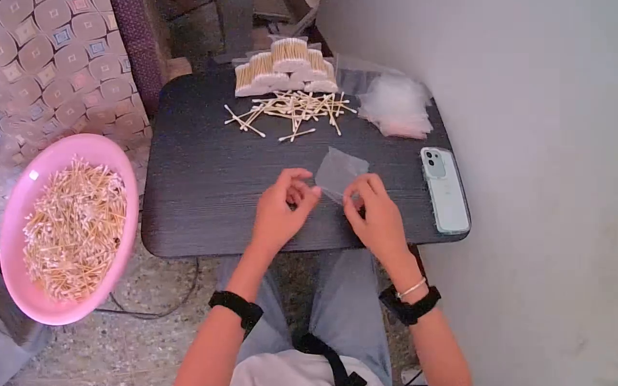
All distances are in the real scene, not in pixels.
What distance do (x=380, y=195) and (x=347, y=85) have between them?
27.7 centimetres

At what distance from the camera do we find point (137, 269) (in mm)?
839

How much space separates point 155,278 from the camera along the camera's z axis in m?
0.83

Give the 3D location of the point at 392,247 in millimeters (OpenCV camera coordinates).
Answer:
(115, 72, 388)

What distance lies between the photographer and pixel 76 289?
1.209 feet

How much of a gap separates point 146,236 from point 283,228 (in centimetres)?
23.3

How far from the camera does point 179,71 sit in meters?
0.60

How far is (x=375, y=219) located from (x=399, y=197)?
4.40 inches

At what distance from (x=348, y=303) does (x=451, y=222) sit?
263 mm

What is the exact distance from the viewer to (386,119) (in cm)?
54.7

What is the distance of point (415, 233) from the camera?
464mm

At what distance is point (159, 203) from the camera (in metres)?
0.46

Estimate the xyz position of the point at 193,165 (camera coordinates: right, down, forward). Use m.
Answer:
(-0.196, -0.052, 0.481)

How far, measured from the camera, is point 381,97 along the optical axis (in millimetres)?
572

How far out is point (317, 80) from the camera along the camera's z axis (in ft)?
1.76

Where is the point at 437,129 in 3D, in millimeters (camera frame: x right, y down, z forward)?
(262, -137, 560)
